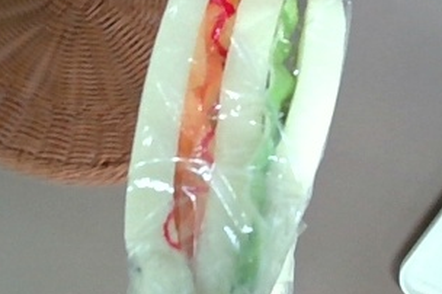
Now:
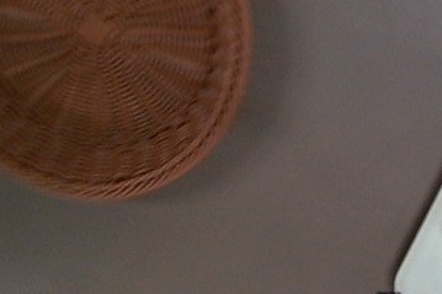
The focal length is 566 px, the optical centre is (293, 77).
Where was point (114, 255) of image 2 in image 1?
[94, 230]
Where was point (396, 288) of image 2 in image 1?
[400, 276]
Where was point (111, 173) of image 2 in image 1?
[96, 154]
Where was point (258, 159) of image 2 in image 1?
hidden
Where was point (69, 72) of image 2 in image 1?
[44, 29]
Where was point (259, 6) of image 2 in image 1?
out of view
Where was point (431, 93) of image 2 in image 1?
out of view
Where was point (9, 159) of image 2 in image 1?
out of view
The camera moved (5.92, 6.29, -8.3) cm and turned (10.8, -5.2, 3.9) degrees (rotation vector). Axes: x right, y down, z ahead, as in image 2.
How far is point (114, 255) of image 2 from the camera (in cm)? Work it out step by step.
Same point in image 1: (94, 230)
Lens distortion: small
Without the rotation = (94, 230) rotated by (-10.8, 5.2, -3.9) degrees = (153, 358)
Disparity in y = 358 - 255 = 103 px
Pixels from centre = 358 - 77 = 281 px
Depth = (focal length × move down - pixels from centre × move ahead) / disparity = (566 × 6.29 - 281 × (-8.3)) / 103 = (3560.14 - (-2332.3)) / 103 = 5892.44 / 103 = 57.2 cm
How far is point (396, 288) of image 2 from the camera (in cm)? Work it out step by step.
Same point in image 1: (400, 276)
Lens distortion: small
Without the rotation = (400, 276) rotated by (-10.8, 5.2, -3.9) degrees = (486, 402)
Disparity in y = 402 - 288 = 114 px
Pixels from centre = 402 - 77 = 325 px
Depth = (focal length × move down - pixels from centre × move ahead) / disparity = (566 × 6.29 - 325 × (-8.3)) / 114 = (3560.14 - (-2697.5)) / 114 = 6257.64 / 114 = 54.9 cm
